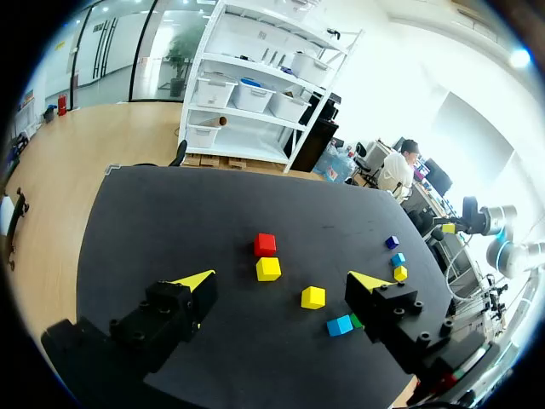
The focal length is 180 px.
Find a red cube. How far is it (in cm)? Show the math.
Pixel: (265, 244)
Opposite edges: (254, 245), (276, 245)
Size in the image = 276 − 254 = 22 px
Real size ≈ 3.8 cm
Depth = focal length × real size / size in the image = 180 × 3.8 / 22 = 31.1 cm
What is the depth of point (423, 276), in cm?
48.1
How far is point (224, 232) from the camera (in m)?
0.31
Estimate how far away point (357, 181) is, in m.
2.64
